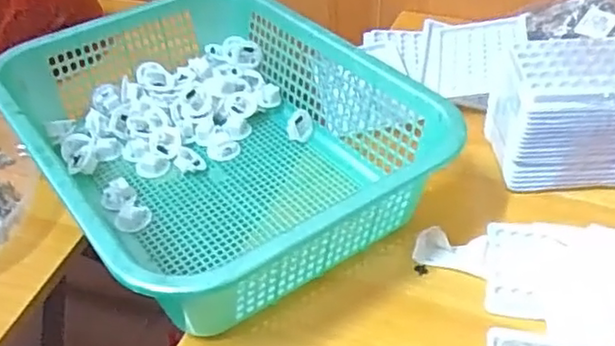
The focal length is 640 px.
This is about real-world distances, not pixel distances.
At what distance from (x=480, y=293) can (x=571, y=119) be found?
17.0 cm

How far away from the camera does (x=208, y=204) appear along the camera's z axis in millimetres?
601

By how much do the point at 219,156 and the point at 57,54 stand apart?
0.650 feet

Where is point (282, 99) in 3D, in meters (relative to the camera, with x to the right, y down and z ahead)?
(-0.028, -0.080, 0.696)

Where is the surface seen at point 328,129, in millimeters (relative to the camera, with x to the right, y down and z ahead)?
(21, -45, 656)

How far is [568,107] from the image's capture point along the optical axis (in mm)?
537

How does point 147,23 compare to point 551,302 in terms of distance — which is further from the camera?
point 147,23

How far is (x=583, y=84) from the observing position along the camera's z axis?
1.778 feet

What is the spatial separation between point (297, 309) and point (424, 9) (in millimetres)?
506

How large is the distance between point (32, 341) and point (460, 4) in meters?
0.749

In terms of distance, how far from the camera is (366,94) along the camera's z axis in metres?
0.598

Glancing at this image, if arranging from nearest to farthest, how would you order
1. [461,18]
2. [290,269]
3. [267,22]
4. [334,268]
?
[290,269]
[334,268]
[267,22]
[461,18]

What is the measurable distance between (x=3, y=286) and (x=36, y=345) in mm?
415

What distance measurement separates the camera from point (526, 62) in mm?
566

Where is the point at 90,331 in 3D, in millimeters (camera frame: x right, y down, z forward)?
(-344, 251, 982)

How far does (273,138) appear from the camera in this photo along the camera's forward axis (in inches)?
26.00

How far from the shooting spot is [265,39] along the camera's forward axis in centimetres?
70.1

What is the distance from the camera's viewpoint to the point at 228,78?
70.8 centimetres

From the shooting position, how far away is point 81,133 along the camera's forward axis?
652 mm

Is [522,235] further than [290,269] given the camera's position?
Yes

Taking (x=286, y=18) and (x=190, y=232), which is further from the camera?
(x=286, y=18)

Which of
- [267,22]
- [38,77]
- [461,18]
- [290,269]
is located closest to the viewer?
[290,269]

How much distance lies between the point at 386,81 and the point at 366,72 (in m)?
0.027
